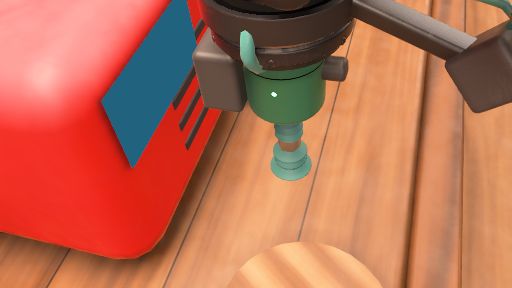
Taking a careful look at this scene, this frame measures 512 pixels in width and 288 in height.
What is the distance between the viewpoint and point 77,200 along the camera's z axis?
46.3cm

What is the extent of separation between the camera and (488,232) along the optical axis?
102.9 cm

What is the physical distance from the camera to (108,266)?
588mm

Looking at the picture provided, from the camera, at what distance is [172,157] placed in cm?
55.4

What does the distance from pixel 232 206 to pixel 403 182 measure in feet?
0.746

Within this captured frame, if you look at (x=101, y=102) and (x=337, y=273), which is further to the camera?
(x=337, y=273)

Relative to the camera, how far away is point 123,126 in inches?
17.04

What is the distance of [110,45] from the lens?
418 millimetres

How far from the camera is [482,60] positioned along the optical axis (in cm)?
16.5

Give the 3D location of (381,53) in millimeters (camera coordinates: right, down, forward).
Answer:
(212, -153, 806)

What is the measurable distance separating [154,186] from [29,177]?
0.125 m

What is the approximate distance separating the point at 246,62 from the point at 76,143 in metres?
0.269

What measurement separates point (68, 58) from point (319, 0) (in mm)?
274

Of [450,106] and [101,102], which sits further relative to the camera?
[450,106]

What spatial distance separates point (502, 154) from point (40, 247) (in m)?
1.040

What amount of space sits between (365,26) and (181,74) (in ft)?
1.478

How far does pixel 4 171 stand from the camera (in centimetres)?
45.6

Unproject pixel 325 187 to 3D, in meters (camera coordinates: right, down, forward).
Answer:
(0.092, 0.058, 0.635)

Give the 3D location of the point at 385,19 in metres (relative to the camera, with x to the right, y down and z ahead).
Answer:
(0.048, -0.046, 0.178)

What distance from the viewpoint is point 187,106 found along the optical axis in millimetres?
573

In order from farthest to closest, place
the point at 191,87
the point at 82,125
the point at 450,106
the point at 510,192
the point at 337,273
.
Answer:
the point at 510,192 > the point at 450,106 > the point at 191,87 > the point at 337,273 > the point at 82,125

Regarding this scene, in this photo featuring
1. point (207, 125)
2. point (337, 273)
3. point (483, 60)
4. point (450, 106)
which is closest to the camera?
point (483, 60)

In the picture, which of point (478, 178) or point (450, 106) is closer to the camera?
point (450, 106)
